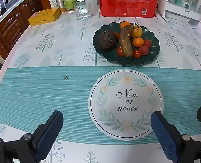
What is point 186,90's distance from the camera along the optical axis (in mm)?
305

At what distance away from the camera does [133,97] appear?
0.309m

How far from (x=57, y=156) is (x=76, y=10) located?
1.928 feet

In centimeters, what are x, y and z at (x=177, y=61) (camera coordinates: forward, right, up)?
(36.5, 28.1, 7.2)

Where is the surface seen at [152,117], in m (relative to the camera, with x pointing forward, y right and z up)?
(0.110, 0.053, -0.037)

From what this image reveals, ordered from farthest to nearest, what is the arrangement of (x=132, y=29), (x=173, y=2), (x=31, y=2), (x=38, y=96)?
(x=31, y=2), (x=173, y=2), (x=132, y=29), (x=38, y=96)

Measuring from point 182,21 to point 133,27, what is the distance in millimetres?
389

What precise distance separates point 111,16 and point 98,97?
0.433 metres

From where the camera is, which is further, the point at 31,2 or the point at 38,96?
the point at 31,2

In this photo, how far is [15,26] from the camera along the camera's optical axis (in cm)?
116.4

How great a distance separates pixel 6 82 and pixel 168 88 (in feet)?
1.943

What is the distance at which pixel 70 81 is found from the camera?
0.351 meters

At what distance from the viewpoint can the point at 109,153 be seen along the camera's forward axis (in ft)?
0.786

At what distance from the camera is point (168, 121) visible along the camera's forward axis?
264 millimetres

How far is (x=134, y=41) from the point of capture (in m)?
0.376

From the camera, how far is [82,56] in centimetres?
39.9

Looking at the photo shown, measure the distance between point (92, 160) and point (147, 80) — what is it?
0.873 feet

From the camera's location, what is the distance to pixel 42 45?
0.454 m

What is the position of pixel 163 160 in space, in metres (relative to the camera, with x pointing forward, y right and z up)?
(0.213, 0.151, -0.197)

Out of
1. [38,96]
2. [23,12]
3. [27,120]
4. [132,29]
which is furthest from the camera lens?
[23,12]

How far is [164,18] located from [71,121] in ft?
2.116

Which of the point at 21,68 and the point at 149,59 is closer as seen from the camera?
the point at 149,59

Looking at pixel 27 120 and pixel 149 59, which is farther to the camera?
pixel 149 59
